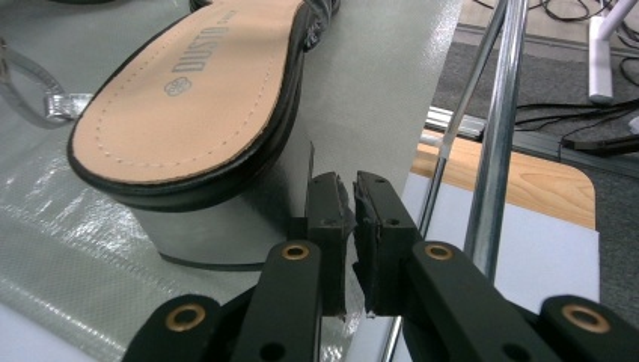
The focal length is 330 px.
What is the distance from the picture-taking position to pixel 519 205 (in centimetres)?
32.6

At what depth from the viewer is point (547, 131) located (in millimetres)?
1179

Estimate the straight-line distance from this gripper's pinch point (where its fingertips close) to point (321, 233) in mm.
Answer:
35

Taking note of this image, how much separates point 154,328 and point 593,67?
5.657 ft

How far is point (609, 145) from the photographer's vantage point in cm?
107.6

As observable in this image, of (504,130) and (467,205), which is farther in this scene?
(467,205)

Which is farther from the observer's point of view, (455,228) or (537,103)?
(537,103)

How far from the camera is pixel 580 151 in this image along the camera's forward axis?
1.122 metres

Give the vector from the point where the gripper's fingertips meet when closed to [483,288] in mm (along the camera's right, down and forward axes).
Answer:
(21, 13, -53)

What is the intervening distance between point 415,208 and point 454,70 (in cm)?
123.9

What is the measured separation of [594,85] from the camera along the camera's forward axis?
48.59 inches

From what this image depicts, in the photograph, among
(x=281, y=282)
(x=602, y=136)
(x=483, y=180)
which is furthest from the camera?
(x=602, y=136)

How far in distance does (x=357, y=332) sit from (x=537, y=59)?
156.2 cm

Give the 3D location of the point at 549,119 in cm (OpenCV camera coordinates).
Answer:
(85.5, -22.5, 120.7)

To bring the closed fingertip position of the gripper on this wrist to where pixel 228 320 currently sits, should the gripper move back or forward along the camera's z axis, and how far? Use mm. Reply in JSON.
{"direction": "back", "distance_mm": 53}

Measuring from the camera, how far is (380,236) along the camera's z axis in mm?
76

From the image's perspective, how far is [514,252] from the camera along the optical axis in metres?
0.287

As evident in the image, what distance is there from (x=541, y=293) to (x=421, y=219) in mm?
112

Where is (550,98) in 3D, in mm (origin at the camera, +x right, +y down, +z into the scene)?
(898, -317, 1259)

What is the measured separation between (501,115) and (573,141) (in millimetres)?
1295

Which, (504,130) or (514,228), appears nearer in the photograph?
(504,130)

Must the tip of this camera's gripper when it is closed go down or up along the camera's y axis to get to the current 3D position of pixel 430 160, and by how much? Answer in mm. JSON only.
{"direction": "up", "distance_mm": 27}

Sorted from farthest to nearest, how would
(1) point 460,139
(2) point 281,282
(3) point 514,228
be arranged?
(1) point 460,139 → (3) point 514,228 → (2) point 281,282

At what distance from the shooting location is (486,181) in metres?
0.113

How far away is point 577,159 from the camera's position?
43.69 inches

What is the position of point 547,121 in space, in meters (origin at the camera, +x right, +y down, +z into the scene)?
(0.848, -0.219, 1.205)

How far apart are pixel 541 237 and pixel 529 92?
124.2 cm
